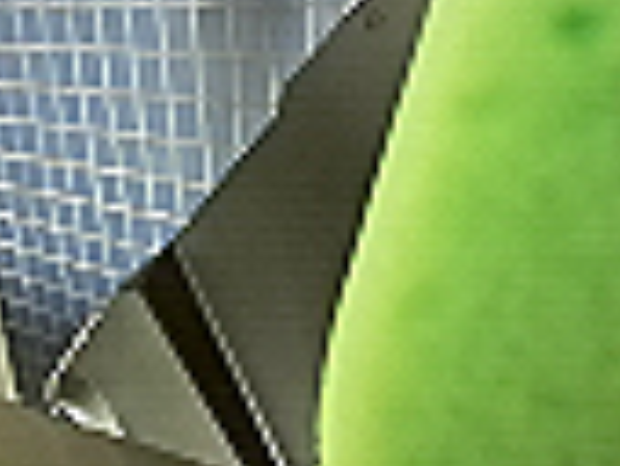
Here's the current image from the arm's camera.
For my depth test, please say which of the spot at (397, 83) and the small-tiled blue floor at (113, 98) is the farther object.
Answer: small-tiled blue floor at (113, 98)
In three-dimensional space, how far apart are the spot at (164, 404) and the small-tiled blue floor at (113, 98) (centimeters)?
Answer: 48.0
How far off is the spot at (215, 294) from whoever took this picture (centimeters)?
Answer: 50.2
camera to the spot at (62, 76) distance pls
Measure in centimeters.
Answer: 90.6
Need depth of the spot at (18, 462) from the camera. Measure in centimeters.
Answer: 24.4
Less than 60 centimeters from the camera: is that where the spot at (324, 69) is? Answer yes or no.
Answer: Yes
